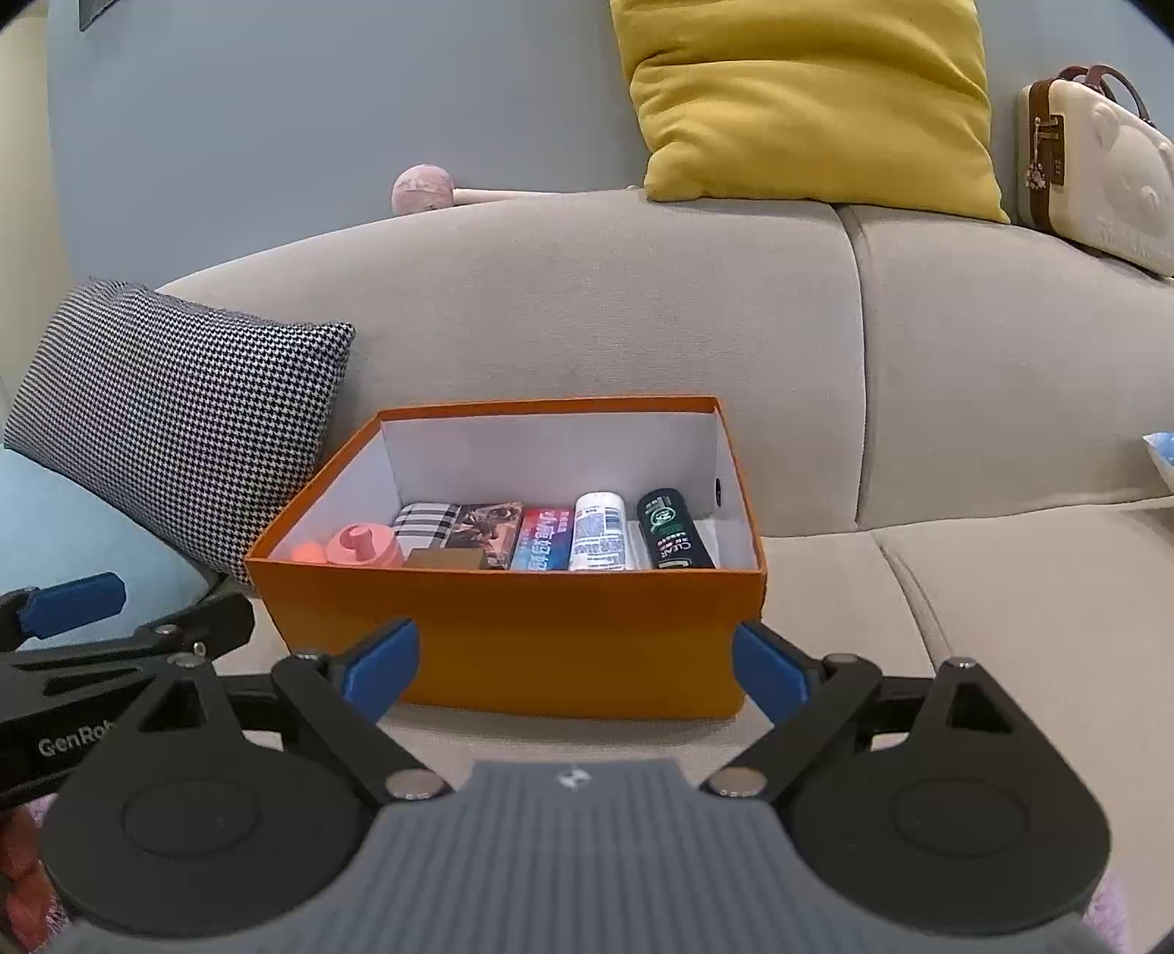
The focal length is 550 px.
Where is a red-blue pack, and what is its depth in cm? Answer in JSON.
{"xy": [544, 540], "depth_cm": 43.9}
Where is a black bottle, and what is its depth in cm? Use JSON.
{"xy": [672, 530], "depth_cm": 40.8}
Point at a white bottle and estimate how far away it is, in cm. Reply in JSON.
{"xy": [600, 533], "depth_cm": 41.8}
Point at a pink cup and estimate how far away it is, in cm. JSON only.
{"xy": [364, 547], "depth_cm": 36.5}
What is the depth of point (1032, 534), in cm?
40.0
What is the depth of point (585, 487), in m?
0.471
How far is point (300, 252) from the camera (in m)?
0.451
